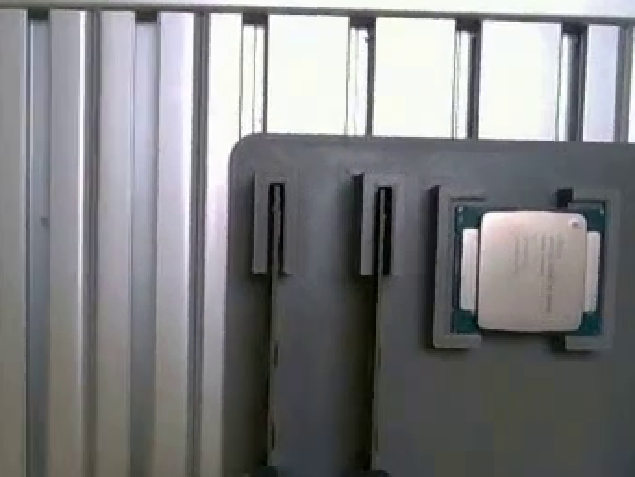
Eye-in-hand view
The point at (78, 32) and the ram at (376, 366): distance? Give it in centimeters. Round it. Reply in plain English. A straight line from the point at (78, 32) to the ram at (376, 366) would be 16 centimeters long.
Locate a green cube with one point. I can't tell, because I don't see any green cube.
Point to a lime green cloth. I don't see any lime green cloth in this image.
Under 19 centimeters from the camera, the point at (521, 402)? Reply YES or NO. NO.
